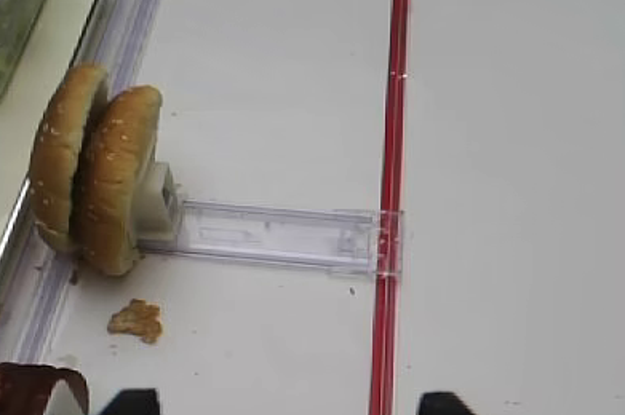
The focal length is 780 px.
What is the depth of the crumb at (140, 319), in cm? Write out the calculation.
Actual size: about 2.3 cm
Edge pixels: (115, 313), (160, 325)
Size in pixels = sqrt((160 - 115)^2 + (325 - 313)^2) = 47 px
Distance from the camera = focal length * actual size / size in pixels = 780 * 2.3 / 47 = 38.2 cm
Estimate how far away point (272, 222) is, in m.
0.408
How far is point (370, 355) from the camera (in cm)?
36.5
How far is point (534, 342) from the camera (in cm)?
36.9
